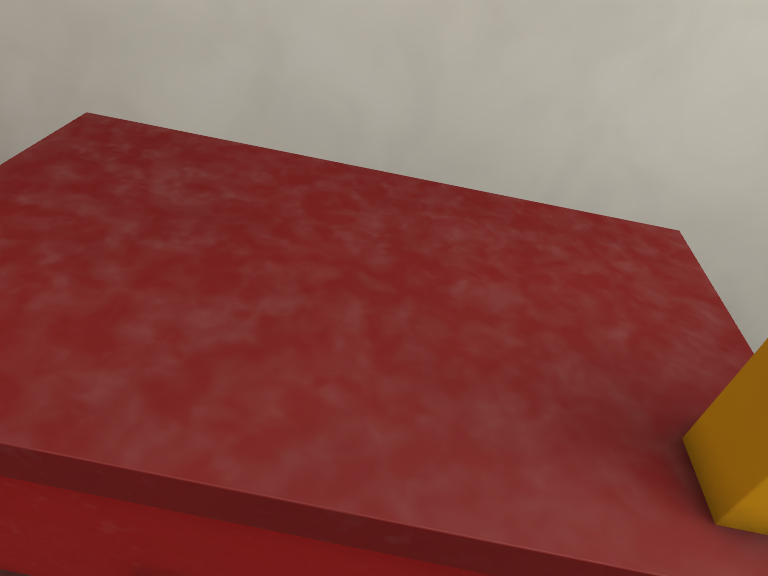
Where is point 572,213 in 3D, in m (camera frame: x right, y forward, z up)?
(0.343, 0.957, 0.136)

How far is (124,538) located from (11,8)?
1468 millimetres

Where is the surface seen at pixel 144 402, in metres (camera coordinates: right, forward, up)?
(-0.232, 0.510, -0.111)

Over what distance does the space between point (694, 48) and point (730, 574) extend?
1.213 metres

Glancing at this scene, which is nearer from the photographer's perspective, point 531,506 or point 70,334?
point 531,506

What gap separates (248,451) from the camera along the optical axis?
48.6cm

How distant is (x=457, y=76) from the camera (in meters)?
1.352

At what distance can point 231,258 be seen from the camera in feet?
2.308

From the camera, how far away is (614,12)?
4.011 ft

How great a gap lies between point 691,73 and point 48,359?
1449mm

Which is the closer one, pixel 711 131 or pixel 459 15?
pixel 459 15

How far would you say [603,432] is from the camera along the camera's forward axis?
0.569m

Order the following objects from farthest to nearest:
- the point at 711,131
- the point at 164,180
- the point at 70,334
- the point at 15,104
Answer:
the point at 15,104
the point at 711,131
the point at 164,180
the point at 70,334

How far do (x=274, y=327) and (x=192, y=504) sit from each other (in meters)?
0.209

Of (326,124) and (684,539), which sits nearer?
(684,539)

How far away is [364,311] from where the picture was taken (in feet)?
2.172

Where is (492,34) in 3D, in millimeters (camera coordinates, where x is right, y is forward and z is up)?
(265, 1283, 618)

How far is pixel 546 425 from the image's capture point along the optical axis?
0.564 meters

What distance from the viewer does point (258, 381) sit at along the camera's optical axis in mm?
551

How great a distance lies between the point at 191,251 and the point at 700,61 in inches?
49.70

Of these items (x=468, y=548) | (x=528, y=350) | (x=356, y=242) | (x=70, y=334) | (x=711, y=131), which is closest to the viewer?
(x=468, y=548)

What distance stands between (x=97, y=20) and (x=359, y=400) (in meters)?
1.372

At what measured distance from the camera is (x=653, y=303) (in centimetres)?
77.4
